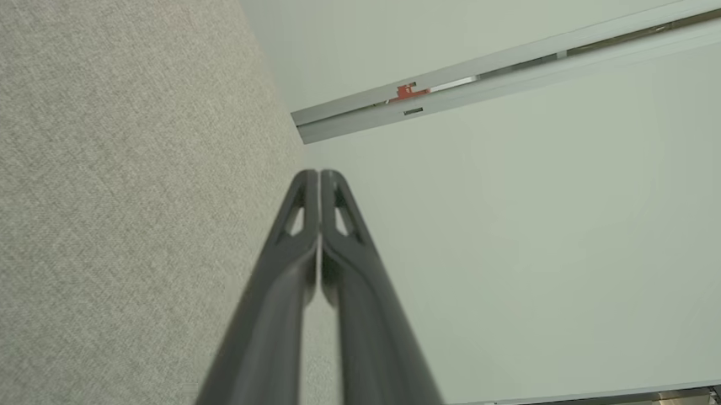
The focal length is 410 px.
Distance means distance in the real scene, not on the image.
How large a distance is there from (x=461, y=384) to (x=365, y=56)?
96.8 cm

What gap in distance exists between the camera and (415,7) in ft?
2.114

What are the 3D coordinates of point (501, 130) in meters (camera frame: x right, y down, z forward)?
(0.255, -0.132, 0.768)

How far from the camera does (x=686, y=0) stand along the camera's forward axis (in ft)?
2.021

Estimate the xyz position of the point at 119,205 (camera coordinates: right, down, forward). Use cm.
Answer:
(-11.3, 0.2, 18.0)

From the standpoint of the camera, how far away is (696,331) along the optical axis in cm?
100.1

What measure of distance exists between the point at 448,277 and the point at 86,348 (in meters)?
0.903

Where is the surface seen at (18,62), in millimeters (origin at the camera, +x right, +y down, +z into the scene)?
(-136, -55, 139)

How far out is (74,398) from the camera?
151mm

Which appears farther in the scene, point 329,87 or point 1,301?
point 329,87

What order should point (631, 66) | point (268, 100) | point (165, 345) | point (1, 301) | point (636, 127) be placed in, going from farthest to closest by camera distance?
1. point (636, 127)
2. point (631, 66)
3. point (268, 100)
4. point (165, 345)
5. point (1, 301)

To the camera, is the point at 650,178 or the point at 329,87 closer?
the point at 329,87

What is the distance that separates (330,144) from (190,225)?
23.57 inches

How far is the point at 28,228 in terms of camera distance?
0.138 meters

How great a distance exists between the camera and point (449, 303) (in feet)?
3.437

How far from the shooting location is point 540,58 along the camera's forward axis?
686mm

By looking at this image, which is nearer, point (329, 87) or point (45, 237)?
point (45, 237)

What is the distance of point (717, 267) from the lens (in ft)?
2.945

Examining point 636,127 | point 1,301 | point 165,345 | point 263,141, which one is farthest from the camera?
point 636,127

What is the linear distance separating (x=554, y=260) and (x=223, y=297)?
845 mm

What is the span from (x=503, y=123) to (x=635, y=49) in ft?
0.728

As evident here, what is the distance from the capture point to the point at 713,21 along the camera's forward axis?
24.98 inches

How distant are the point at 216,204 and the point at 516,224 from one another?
75.4 cm
